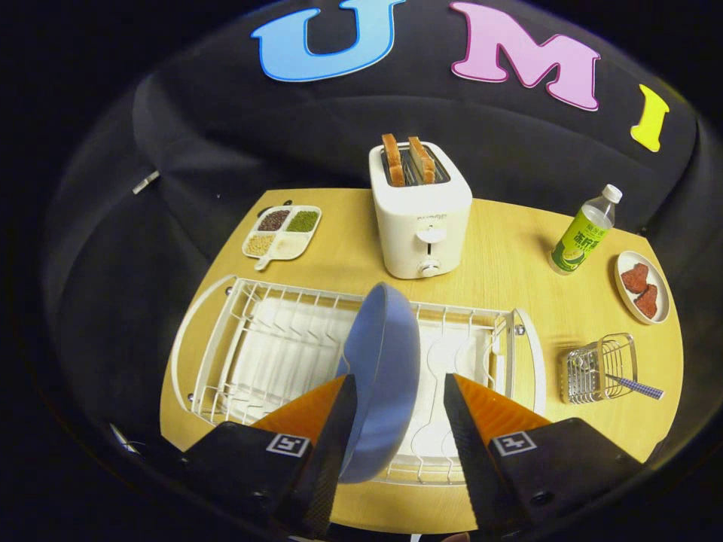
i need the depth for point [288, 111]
About 42.7 centimetres.
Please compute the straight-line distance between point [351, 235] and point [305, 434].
About 41.3 centimetres apart.
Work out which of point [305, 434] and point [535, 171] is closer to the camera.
The nearer one is point [305, 434].
